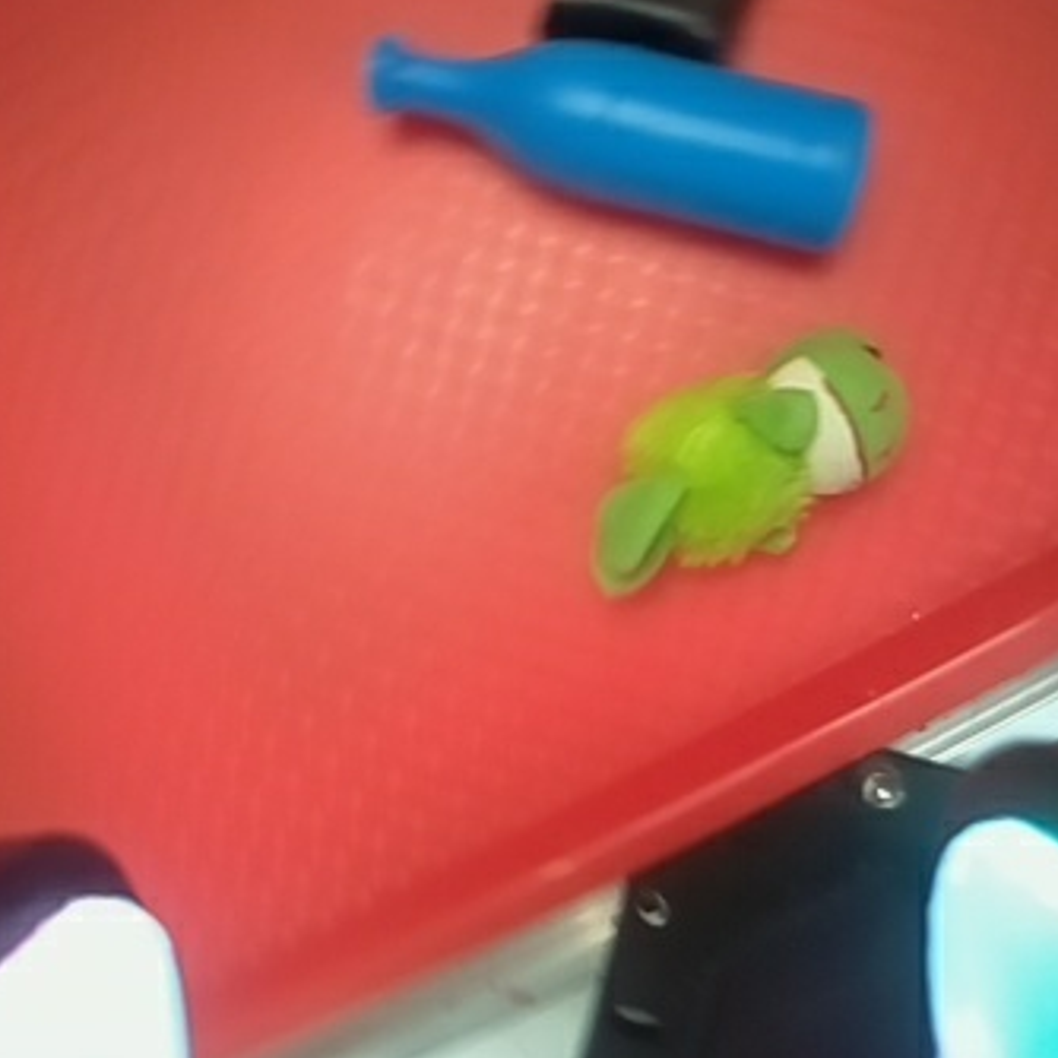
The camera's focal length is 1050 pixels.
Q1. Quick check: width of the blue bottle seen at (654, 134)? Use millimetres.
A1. 32 millimetres, roughly.

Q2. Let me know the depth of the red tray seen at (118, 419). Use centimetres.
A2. 25.8 centimetres, roughly.

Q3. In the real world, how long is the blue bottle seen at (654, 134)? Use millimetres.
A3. It's about 108 millimetres long.

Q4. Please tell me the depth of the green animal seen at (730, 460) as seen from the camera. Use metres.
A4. I'd say 0.208 metres.

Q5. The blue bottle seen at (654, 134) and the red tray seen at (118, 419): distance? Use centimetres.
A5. About 14.7 centimetres, straight-line.

